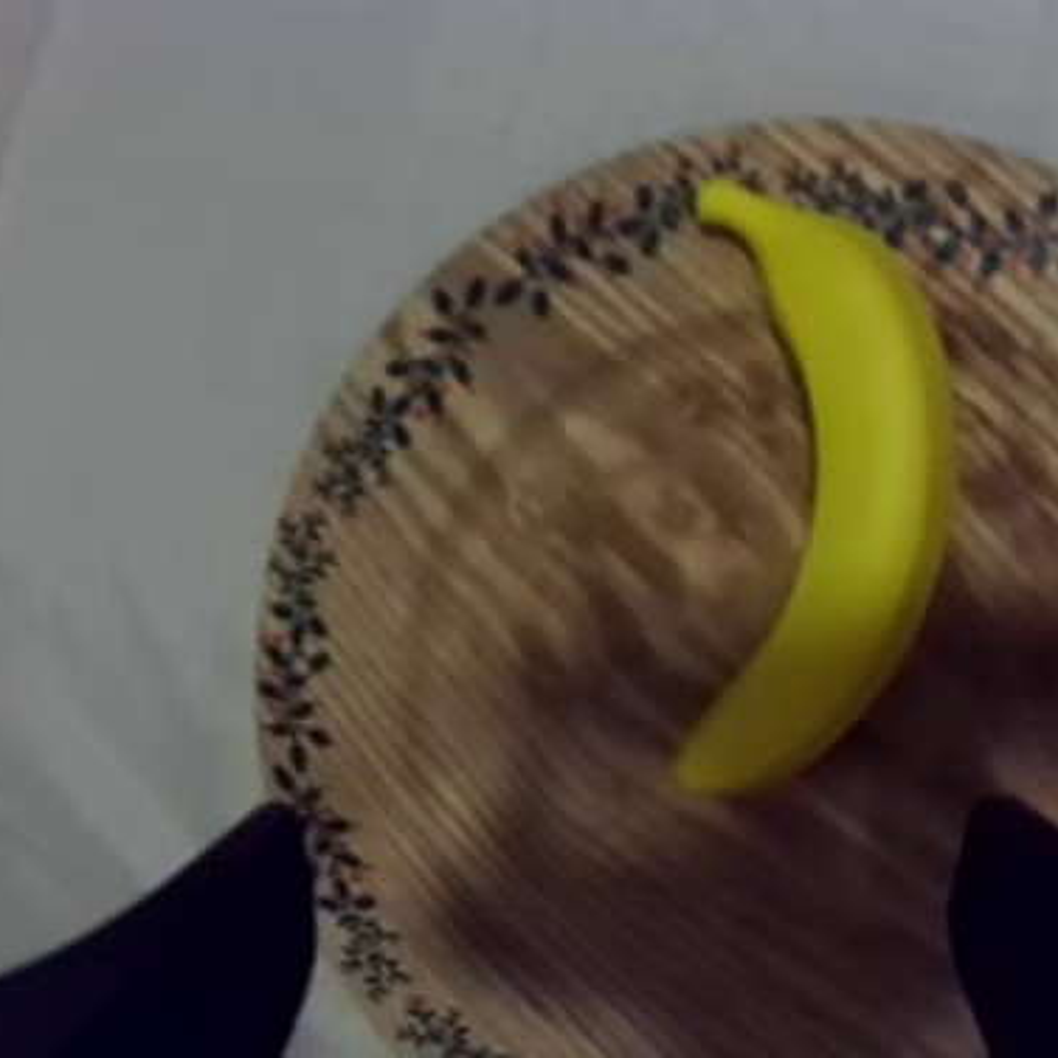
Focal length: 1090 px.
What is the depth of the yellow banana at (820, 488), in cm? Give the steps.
Physical size ≈ 14.6 cm
Edge pixels: (810, 762), (831, 220)
Apparent size = √((831 - 810)² + (762 - 220)²) = 542 px
Distance from the camera = focal length × physical size / apparent size = 1090 × 14.6 / 542 = 29.4 cm
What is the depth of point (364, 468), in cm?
33.7
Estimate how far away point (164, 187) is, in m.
0.383
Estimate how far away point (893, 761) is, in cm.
28.9
